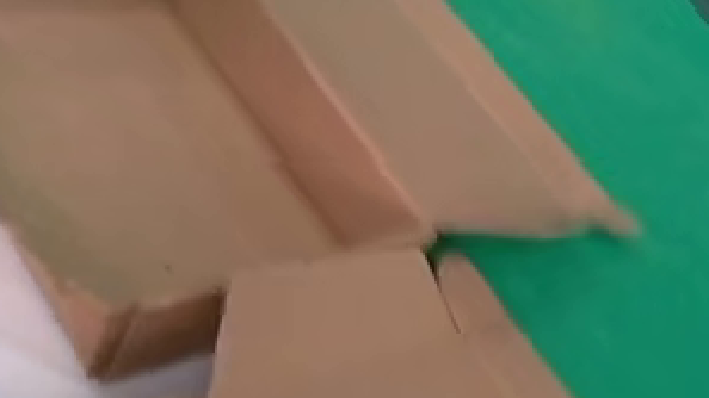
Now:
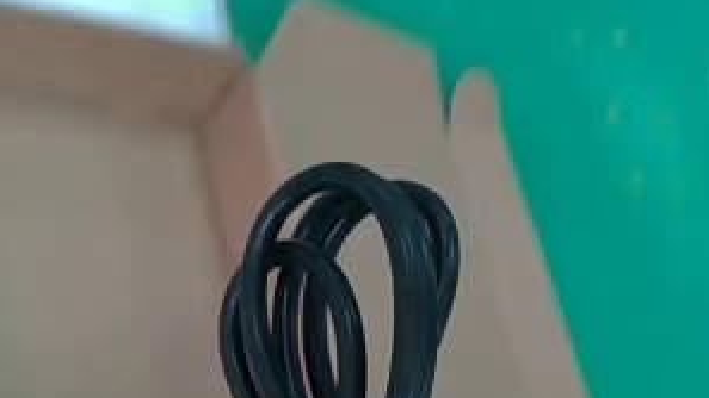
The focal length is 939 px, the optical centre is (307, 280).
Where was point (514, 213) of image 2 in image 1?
[448, 19]
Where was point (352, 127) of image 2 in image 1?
out of view
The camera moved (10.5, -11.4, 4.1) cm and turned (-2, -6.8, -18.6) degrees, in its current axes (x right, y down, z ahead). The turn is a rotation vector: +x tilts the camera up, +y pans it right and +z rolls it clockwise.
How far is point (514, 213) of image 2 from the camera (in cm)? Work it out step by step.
In image 1: (448, 19)
Lens distortion: small
Without the rotation = (448, 19) rotated by (2, 6.8, 18.6) degrees = (650, 55)
Parallax in y = 55 - 213 = -158 px
Pixels from centre = 55 - 280 = -225 px
Depth = (focal length * move down - pixels from centre * move ahead) / parallax = (939 * (-11.4) - (-225) * 4.1) / (-158) = (-10704.6 - (-922.5)) / (-158) = -9782.1 / (-158) = 61.9 cm
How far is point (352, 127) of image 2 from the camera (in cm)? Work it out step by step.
In image 1: out of view, so can't triangulate
Estimated depth ≈ 52.6 cm
